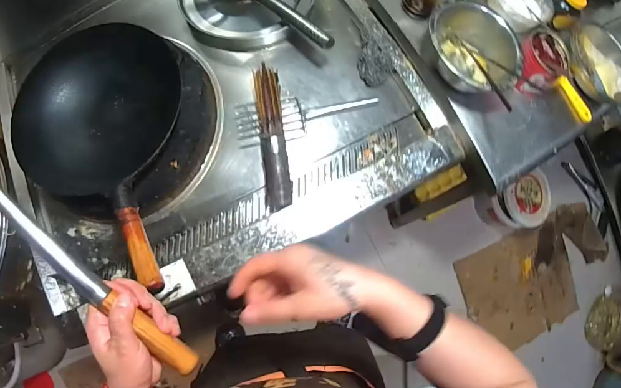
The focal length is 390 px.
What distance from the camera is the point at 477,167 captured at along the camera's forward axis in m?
0.705

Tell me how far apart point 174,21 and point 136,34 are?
0.202 m

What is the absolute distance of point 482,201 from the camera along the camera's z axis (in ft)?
4.915

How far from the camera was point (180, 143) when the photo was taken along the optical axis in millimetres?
655

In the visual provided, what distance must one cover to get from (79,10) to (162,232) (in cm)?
58.5

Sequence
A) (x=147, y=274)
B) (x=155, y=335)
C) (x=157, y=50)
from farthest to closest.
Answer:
(x=157, y=50)
(x=147, y=274)
(x=155, y=335)

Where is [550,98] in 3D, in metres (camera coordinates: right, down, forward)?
(0.545, -0.205, 0.714)

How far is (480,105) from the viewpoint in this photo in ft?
2.274

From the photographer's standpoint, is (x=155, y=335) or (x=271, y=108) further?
(x=271, y=108)

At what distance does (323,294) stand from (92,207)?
508 mm

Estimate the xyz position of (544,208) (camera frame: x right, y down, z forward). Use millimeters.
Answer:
(940, 57, 1317)

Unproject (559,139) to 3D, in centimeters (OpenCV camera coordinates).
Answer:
(54.5, -11.4, 69.7)

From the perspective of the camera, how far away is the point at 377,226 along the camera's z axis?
1.515 meters

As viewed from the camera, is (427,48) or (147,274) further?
(427,48)

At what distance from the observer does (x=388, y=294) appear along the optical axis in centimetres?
33.8

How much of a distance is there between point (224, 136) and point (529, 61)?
630 millimetres

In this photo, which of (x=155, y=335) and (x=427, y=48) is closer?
(x=155, y=335)

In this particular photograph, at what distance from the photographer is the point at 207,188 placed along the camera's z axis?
72.4cm

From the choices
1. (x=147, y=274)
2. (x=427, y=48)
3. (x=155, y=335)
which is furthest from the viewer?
(x=427, y=48)

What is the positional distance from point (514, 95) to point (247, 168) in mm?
577

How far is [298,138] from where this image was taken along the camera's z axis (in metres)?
0.759

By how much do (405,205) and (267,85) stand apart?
778mm

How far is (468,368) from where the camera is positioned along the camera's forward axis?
32.6 centimetres
